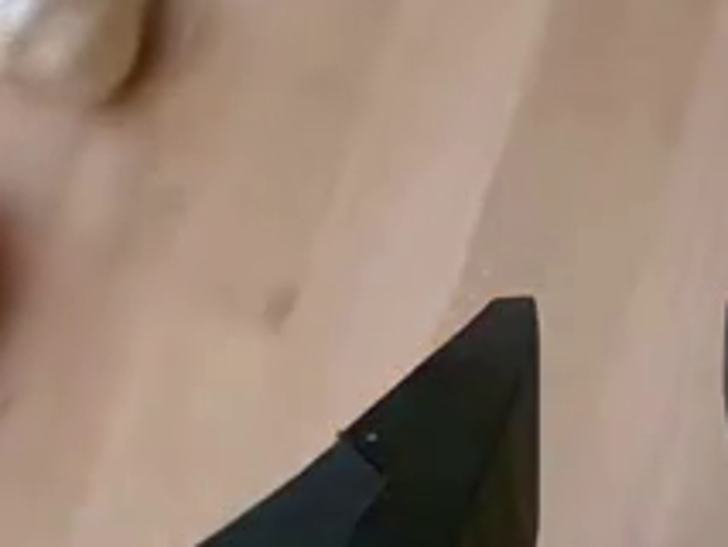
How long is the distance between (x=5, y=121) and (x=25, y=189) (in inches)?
1.09

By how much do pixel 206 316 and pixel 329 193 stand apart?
0.052 meters

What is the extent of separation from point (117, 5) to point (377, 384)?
142mm

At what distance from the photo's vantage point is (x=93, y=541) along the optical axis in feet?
1.130

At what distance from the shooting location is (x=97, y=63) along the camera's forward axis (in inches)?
13.65

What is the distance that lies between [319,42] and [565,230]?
101 mm

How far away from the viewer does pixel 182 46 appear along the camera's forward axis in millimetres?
363

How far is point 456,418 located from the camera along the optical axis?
0.079 meters

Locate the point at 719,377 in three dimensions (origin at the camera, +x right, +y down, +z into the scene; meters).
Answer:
(0.089, 0.026, 0.270)

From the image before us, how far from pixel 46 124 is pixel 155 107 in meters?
0.043

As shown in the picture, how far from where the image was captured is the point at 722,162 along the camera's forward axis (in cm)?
27.8

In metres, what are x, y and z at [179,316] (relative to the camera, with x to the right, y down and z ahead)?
(-0.053, 0.012, 0.345)

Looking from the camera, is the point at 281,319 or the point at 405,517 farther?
the point at 281,319

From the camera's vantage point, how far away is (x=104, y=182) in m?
0.367

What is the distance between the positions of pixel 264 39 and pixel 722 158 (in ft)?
0.490

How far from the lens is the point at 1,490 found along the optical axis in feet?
1.191

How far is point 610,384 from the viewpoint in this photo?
28.2 centimetres

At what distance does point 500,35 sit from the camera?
0.312m

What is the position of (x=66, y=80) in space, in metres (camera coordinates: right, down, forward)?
(-0.088, -0.059, 0.346)
